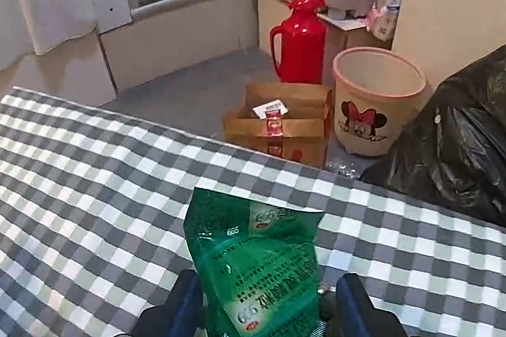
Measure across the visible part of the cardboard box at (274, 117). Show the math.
Physical span ≈ 19.4 cm
Opposite edges: (233, 109), (331, 128)
Span in pixels = √((331 − 233)² + (128 − 109)²) = 100 px
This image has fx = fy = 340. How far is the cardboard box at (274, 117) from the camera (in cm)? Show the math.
Distance from the camera = focal length × physical span ÷ span in pixels = 340 × 19.4 ÷ 100 = 66.0 cm
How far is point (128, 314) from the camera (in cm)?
14.0
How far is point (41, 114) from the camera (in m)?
0.221
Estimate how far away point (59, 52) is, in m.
0.856
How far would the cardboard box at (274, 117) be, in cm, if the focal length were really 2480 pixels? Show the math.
Distance from the camera = focal length × physical span ÷ span in pixels = 2480 × 19.4 ÷ 100 = 481.1 cm
